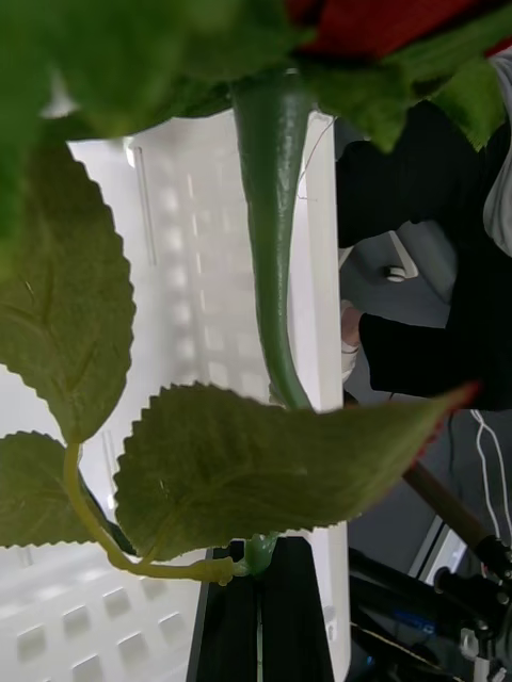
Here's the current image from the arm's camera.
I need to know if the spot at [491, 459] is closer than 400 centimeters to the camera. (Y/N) Y
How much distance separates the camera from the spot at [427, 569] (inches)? 67.9 inches
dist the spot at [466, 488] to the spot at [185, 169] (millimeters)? 1959 millimeters
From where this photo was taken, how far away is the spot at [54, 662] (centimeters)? 23.7 centimeters
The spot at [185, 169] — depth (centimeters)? 26.5 centimeters
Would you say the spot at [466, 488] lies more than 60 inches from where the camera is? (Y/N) Y
